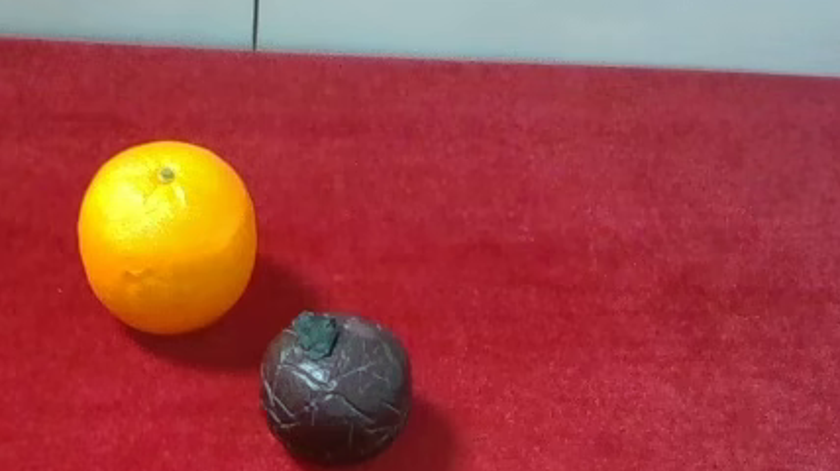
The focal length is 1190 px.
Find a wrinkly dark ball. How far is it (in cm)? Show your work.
Location: (334, 369)
Edge pixels: (335, 314), (335, 464)
Apparent span = 464 - 314 = 150 px
True span ≈ 5.7 cm
Depth = focal length × true span / apparent span = 1190 × 5.7 / 150 = 45.2 cm
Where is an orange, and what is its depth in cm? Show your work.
Location: (169, 236)
Edge pixels: (167, 142), (167, 332)
Apparent span = 332 - 142 = 190 px
True span ≈ 7.7 cm
Depth = focal length × true span / apparent span = 1190 × 7.7 / 190 = 48.2 cm
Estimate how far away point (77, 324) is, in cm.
51.4
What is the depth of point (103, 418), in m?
0.481
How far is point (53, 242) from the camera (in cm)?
54.6
